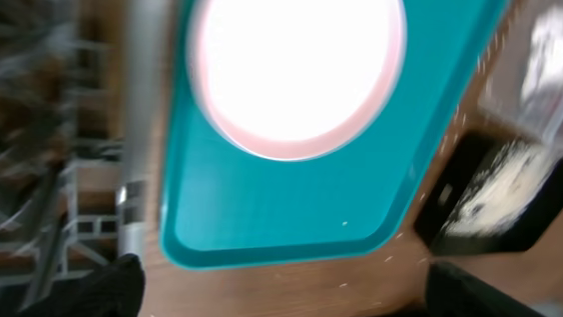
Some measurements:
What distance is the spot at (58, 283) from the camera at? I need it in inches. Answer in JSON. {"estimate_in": 11.2}
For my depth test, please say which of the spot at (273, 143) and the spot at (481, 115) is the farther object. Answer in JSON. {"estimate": "spot at (481, 115)"}
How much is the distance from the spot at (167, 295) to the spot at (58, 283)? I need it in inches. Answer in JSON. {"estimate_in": 4.6}
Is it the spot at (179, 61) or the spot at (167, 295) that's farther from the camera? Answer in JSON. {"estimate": "spot at (167, 295)"}
